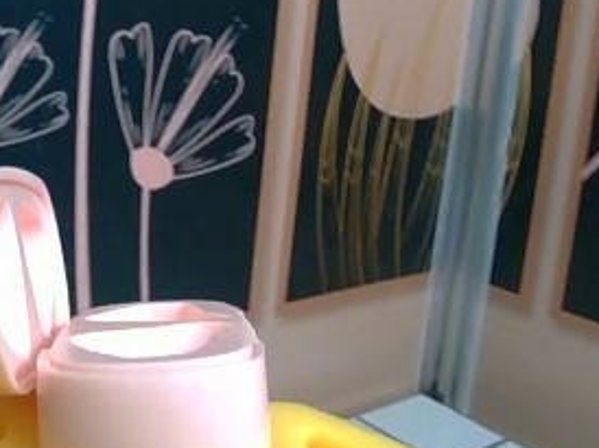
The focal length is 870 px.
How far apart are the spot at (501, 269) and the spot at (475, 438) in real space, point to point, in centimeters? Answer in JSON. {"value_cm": 17.5}
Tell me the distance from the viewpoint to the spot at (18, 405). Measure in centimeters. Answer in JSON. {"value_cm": 8.3}
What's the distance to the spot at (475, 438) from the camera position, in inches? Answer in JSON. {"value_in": 33.2}
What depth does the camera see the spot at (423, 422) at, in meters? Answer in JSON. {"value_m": 0.855}
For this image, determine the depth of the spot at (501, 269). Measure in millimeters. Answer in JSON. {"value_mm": 925}
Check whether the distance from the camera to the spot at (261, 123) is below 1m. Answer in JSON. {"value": true}
